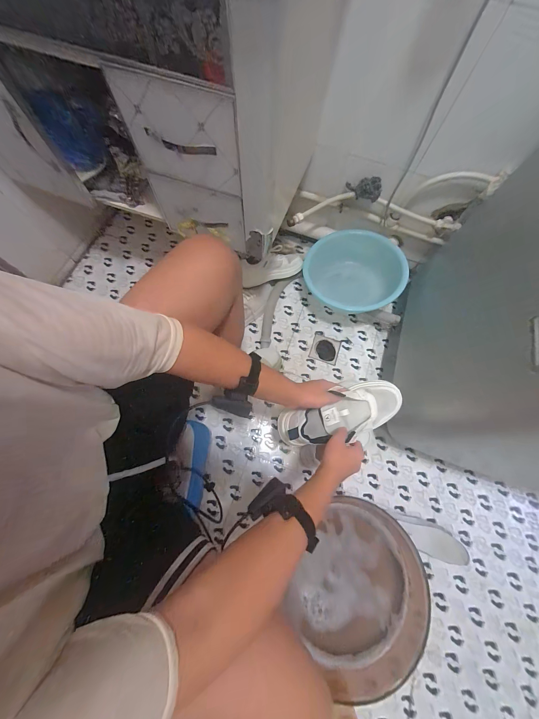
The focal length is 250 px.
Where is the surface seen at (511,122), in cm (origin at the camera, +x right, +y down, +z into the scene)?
(56.4, -55.3, 57.4)

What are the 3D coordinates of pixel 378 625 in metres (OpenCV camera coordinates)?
(0.230, 0.559, 0.518)

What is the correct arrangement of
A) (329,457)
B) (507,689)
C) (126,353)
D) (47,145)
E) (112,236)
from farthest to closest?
(112,236), (507,689), (47,145), (329,457), (126,353)

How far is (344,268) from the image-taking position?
0.94 m

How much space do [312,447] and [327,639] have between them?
41.2 cm

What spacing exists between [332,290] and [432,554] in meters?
0.90

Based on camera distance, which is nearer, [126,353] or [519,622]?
[126,353]

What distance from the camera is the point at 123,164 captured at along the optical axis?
0.60 m

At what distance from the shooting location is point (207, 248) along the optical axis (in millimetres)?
412

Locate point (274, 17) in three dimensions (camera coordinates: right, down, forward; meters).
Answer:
(0.007, -0.437, 0.315)

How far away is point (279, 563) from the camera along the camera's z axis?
0.998 feet

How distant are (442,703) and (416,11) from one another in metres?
1.59

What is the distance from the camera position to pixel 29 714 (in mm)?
170

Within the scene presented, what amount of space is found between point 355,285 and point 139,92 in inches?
30.56

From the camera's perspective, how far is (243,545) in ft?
1.04

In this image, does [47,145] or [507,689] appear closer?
[47,145]

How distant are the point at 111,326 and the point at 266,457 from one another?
2.167ft

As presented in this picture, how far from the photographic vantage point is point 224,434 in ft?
2.67

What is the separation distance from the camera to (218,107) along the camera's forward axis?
36.3 cm

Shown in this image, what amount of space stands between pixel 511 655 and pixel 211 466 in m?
0.96

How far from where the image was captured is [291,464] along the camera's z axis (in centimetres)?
79.7

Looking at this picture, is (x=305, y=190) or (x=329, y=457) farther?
(x=305, y=190)

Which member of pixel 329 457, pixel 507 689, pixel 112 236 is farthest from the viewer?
pixel 112 236
